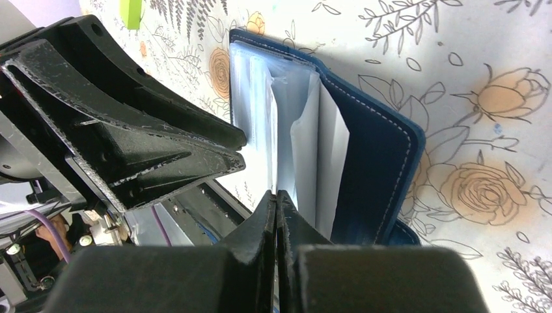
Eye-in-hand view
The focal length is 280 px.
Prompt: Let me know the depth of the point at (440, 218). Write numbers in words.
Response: Five inches

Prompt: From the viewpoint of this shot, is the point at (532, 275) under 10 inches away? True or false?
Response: True

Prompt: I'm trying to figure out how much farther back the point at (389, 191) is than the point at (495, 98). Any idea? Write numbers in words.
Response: One inch

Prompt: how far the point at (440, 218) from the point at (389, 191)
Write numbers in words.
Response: One inch

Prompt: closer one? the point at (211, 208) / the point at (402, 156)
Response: The point at (402, 156)

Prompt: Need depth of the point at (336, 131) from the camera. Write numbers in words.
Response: Five inches

